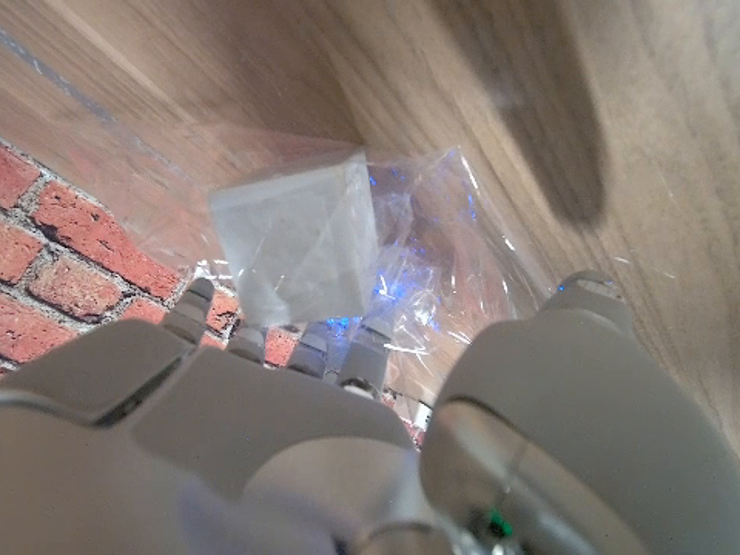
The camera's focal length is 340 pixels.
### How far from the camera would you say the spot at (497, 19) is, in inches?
3.9 in

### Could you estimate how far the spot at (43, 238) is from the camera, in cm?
37.9 cm

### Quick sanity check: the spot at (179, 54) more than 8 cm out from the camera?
yes

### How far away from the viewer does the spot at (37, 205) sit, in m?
0.375 m

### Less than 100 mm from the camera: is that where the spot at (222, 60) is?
no

